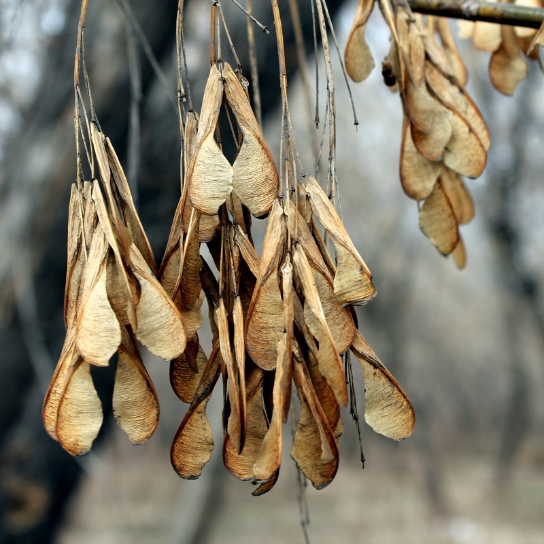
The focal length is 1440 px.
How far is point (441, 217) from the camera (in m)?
0.446
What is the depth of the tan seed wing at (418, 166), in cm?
43.9
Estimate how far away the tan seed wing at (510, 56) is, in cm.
48.9
